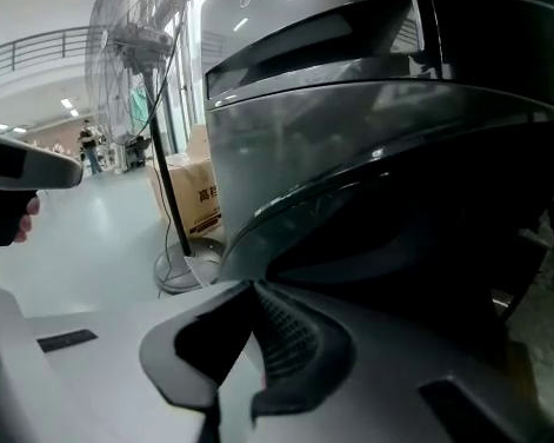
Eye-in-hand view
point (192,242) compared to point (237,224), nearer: Point (237,224).
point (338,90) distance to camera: 3 inches.
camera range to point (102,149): 104 inches.
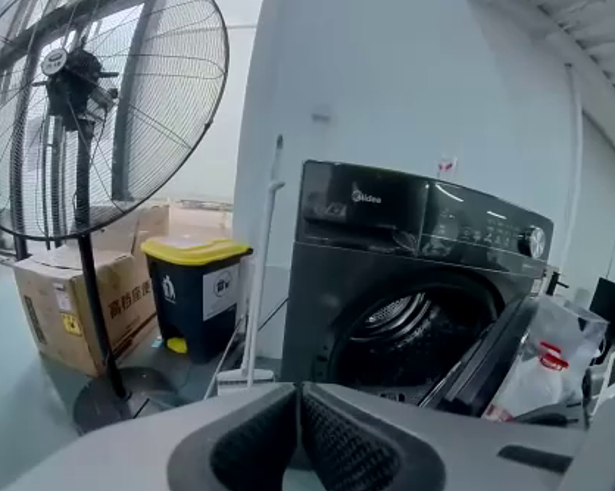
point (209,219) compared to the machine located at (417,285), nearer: The machine located at (417,285).
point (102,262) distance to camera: 30 inches.
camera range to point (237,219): 43 inches.
